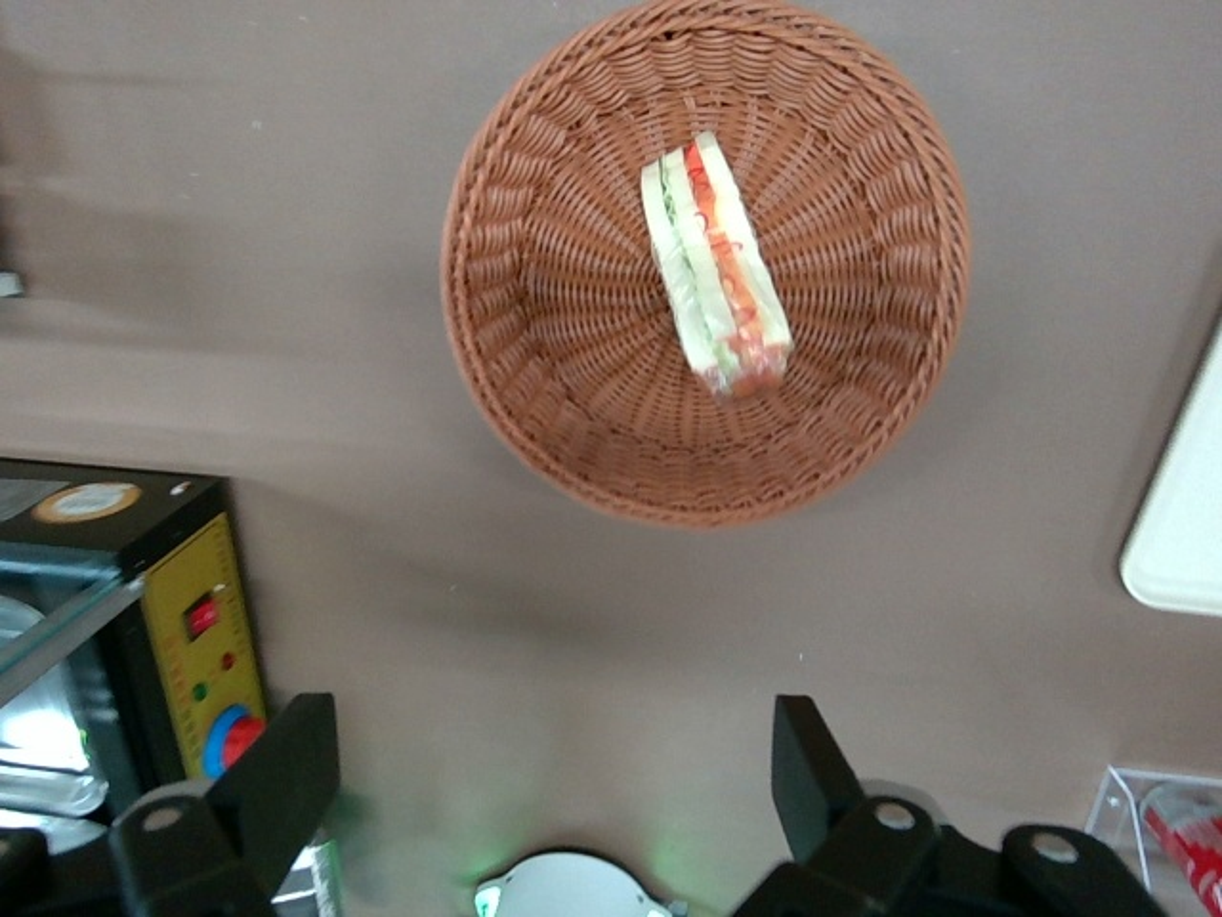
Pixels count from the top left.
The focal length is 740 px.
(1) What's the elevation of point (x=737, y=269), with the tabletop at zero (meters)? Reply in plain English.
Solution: It's 0.097 metres up.
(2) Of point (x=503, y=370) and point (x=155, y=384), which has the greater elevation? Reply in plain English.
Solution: It's point (x=503, y=370).
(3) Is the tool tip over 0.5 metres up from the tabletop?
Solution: no
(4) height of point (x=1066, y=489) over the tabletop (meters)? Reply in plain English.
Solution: Its height is 0.000 metres.
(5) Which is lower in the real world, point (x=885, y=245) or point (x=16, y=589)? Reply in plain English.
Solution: Point (x=885, y=245) is lower.
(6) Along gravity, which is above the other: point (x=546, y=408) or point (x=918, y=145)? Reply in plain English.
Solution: Point (x=918, y=145) is higher.
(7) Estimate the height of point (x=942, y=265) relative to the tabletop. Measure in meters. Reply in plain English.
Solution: Its height is 0.053 metres.
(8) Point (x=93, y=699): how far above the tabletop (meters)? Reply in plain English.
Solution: It's 0.132 metres up.
